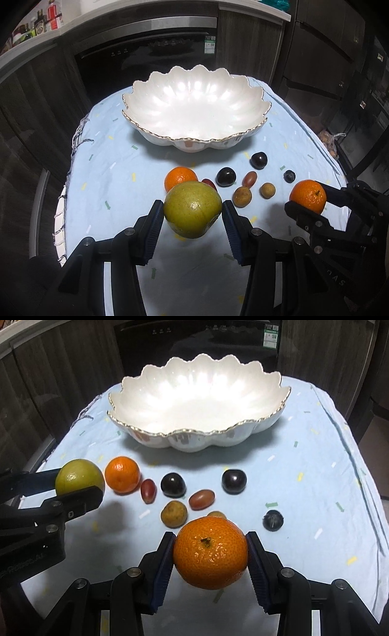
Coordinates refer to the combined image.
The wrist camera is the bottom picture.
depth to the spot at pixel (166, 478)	8 inches
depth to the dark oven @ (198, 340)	20 inches
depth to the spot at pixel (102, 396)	16 inches
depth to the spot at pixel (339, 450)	9 inches
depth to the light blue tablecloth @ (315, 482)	8 inches
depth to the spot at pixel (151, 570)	3 inches
